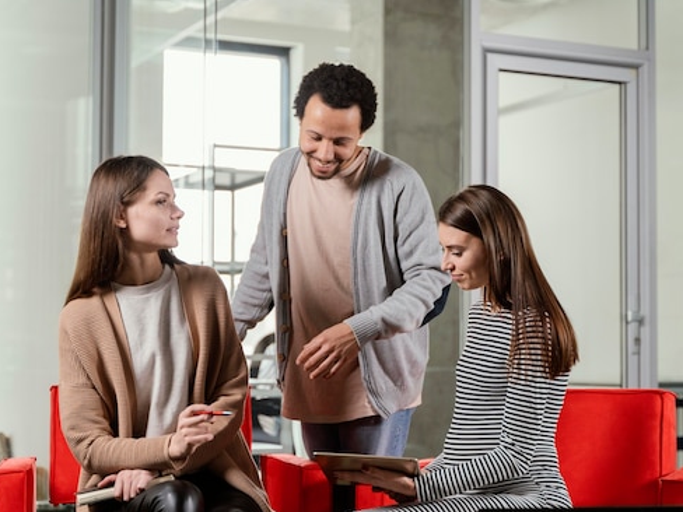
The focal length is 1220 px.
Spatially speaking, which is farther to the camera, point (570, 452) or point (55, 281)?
point (55, 281)

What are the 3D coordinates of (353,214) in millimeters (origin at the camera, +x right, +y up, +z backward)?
(36, 123, -3646)

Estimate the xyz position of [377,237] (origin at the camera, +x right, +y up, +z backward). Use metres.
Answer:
(0.11, 0.06, -3.62)

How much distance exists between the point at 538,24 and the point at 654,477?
2.58 m

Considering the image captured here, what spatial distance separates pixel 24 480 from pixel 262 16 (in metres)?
2.31

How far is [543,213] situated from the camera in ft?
17.0

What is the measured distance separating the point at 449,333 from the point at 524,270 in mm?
2256

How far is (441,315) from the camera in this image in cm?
480

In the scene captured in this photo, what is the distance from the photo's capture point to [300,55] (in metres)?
4.61

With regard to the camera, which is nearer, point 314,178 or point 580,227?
point 314,178

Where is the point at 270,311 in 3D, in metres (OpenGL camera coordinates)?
(-0.22, -0.17, -3.76)

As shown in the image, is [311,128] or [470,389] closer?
[470,389]

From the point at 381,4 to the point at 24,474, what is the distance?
104 inches

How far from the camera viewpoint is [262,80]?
14.7ft

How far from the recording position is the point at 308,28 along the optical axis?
470 centimetres

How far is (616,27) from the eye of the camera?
534 centimetres

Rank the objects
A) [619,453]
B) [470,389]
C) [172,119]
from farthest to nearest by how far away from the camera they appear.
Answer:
1. [172,119]
2. [619,453]
3. [470,389]

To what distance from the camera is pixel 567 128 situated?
17.1 feet

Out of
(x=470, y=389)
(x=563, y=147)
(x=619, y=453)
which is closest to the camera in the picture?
(x=470, y=389)

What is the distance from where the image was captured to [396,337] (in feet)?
12.3

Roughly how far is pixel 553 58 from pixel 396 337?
1.95 m

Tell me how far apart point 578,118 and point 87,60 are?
82.5 inches

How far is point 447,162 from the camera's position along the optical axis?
4.85 m
